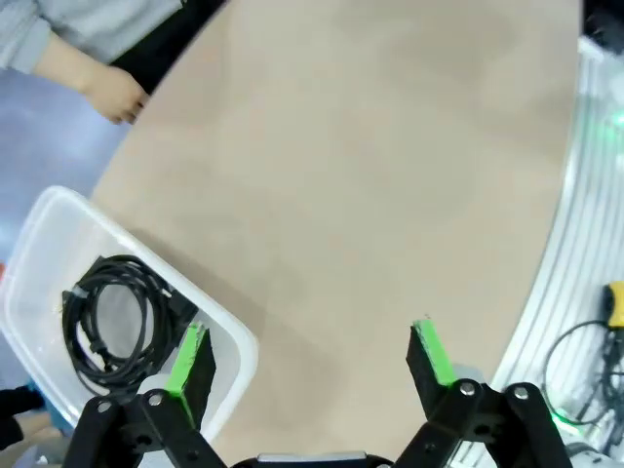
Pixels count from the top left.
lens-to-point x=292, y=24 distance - 48.5cm
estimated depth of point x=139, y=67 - 55.8cm
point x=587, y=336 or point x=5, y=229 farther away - point x=5, y=229
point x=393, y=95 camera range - 44.4cm
